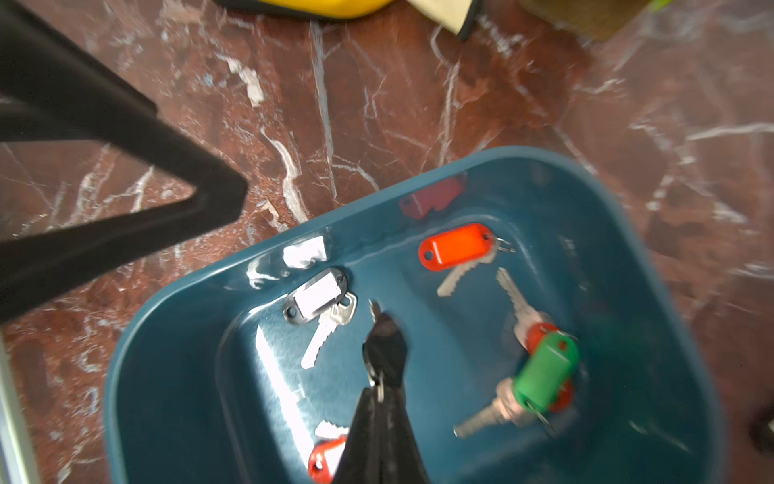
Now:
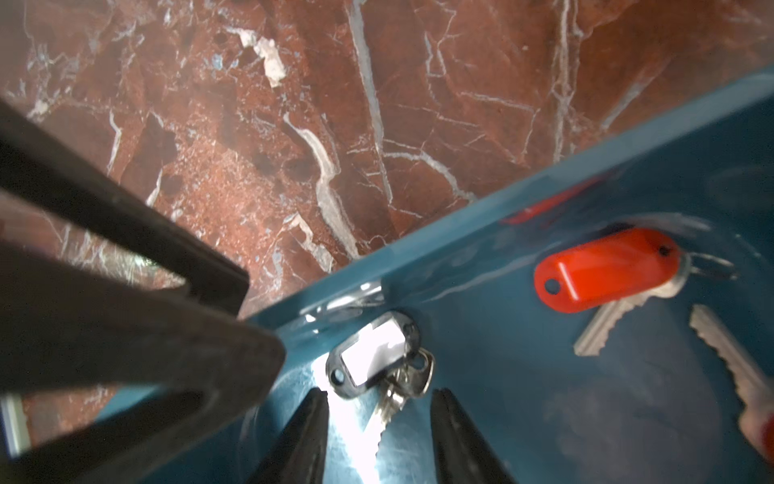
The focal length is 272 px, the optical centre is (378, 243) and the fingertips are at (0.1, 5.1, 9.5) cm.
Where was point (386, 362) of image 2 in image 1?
[325, 300]
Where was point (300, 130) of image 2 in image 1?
[272, 140]
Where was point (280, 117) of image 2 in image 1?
[258, 129]
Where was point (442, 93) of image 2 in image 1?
[373, 129]
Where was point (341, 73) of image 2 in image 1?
[306, 105]
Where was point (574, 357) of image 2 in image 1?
[437, 297]
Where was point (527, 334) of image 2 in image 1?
[413, 284]
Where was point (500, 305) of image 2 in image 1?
[398, 266]
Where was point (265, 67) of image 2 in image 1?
[248, 90]
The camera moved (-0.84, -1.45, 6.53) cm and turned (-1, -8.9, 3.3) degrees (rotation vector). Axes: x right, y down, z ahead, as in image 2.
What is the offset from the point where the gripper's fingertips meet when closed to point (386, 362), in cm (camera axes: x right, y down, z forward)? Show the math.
Match in image 1: (325, 300)
Lens distortion: small
Without the rotation = (325, 300) rotated by (1, 8.9, -3.3) degrees = (371, 296)
Disparity in y = 296 - 362 = -66 px
Pixels from centre = 296 - 243 = 53 px
Depth = (focal length * move down - pixels from centre * move ahead) / disparity = (272 * (-1.45) - 53 * 6.53) / (-66) = (-394.4 - 346.09) / (-66) = -740.49 / (-66) = 11.2 cm
Right of the camera ~ 0.3 cm
Down from the camera ~ 4.6 cm
Offset = (right, down, depth) - fingertips = (0.3, 4.6, 11.2) - (0.1, 5.1, 9.5) = (0.2, -0.5, 1.7) cm
If I closed now, would that point be between the fingertips? no
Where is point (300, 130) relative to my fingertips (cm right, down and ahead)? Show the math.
Match in image 1: (272, 140)
Lens distortion: small, but non-square pixels can throw off triangulation
Depth by eye ~ 14.7 cm
Right of the camera ~ -4.2 cm
Down from the camera ~ -5.7 cm
Offset = (right, down, depth) - fingertips = (-4.2, -5.7, 14.7) - (0.1, 5.1, 9.5) = (-4.3, -10.8, 5.2) cm
If I closed now, would that point be between the fingertips? no
